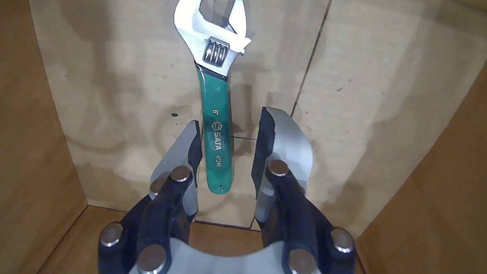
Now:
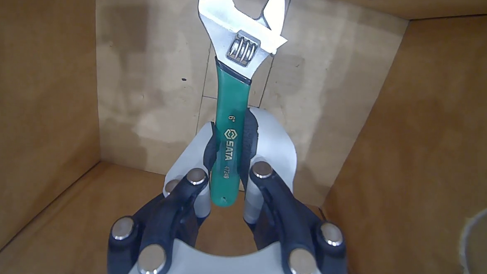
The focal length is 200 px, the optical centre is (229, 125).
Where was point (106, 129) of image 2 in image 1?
[86, 172]
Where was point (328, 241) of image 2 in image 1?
on the gripper
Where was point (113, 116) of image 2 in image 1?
[91, 158]
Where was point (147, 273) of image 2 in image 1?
on the gripper
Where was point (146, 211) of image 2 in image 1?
on the gripper
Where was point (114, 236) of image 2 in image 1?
on the gripper
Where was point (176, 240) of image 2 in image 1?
on the gripper
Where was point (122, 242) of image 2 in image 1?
on the gripper
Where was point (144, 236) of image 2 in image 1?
on the gripper
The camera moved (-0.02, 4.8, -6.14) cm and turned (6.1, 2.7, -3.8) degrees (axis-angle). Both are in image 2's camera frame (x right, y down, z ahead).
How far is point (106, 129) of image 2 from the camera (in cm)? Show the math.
Match in image 1: (86, 172)
Lens distortion: small
With the camera's turn undone = (86, 172) rotated by (-6.1, -2.7, 3.8) degrees = (63, 187)
Disparity in y = 187 - 129 = 58 px
Pixels from centre = 187 - 125 = 62 px
Depth = (focal length * move down - pixels from centre * move ahead) / disparity = (200 * 4.8 - 62 * (-6.14)) / 58 = (960 - (-380.68)) / 58 = 1340.68 / 58 = 23.1 cm
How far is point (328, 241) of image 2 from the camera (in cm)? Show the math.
Match in image 1: it moves with the camera, so can't triangulate
Depth: about 6.4 cm
